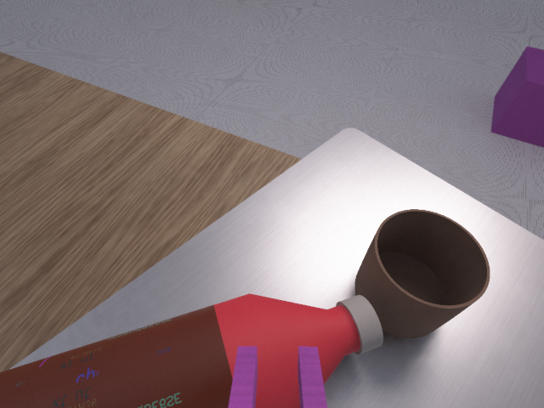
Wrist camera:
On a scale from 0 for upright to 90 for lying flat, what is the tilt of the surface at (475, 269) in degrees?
0
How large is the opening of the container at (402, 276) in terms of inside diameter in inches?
2.5
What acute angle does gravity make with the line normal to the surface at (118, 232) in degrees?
0
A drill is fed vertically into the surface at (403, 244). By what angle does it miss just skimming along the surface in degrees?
1
